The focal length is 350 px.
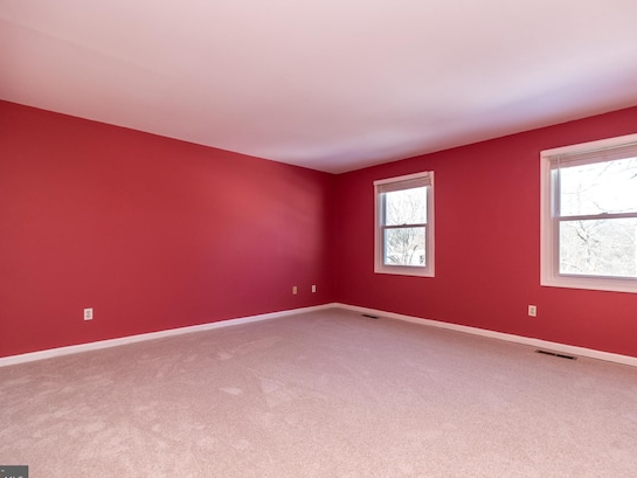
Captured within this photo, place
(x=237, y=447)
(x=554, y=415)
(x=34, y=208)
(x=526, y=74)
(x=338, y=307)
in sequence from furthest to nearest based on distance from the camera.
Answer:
1. (x=338, y=307)
2. (x=34, y=208)
3. (x=526, y=74)
4. (x=554, y=415)
5. (x=237, y=447)

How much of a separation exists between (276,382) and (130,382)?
1111mm

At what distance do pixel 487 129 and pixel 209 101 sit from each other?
2855 millimetres

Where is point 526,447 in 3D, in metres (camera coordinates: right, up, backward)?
(1.10, -1.10, -1.80)

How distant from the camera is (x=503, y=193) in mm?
3946

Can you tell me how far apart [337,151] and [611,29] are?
2.98m

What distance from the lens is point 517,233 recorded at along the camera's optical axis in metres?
3.83

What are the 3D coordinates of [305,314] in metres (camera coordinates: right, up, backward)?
(-0.19, -1.15, -5.23)

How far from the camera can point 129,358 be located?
321cm

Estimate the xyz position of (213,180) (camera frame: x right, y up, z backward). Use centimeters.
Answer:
(-135, 75, -447)

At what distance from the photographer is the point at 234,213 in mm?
4674

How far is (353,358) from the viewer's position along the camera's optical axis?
3.24m

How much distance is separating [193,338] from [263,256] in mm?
1514

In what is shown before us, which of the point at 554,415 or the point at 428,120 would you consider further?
the point at 428,120

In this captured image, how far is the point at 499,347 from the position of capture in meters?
3.58

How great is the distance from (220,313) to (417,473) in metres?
3.39

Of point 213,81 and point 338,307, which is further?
point 338,307

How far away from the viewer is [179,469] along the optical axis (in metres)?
1.62

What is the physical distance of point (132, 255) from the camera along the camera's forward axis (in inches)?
150

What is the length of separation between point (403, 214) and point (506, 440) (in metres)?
3.53

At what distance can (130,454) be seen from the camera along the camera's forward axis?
68.4 inches

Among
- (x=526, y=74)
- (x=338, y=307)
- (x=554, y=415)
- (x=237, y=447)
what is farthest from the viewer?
(x=338, y=307)

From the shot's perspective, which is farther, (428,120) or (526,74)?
(428,120)
